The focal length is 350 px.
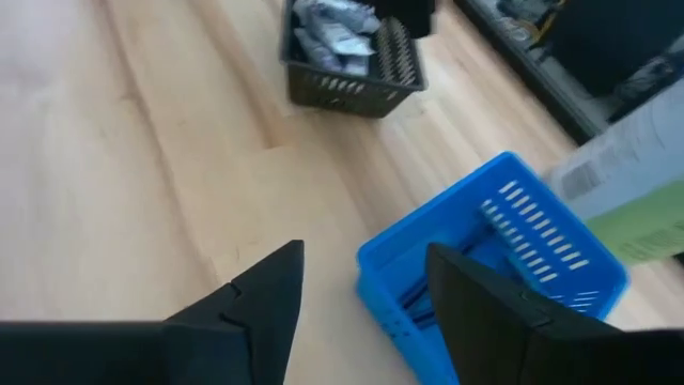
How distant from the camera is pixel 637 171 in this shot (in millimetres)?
242

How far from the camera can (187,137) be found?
249 millimetres

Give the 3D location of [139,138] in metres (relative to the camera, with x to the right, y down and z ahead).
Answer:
(-0.138, -0.038, 0.239)

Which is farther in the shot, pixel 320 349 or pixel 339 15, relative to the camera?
pixel 339 15

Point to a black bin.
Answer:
(347,64)

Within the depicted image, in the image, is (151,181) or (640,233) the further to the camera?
(640,233)

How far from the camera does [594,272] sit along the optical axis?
23.1 centimetres

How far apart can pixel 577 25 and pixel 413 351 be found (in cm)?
238.9

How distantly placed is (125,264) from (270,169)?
109 mm

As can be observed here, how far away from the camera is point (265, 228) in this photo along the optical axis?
0.761ft

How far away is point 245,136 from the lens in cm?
26.3

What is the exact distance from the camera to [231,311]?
0.062 meters

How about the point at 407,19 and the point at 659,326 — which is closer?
the point at 407,19

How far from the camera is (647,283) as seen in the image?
0.302 m

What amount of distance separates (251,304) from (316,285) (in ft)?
0.530

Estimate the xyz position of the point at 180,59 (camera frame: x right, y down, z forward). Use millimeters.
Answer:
(-131, -110, 283)

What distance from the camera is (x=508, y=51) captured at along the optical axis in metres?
0.408

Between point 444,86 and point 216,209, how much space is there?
0.261 m
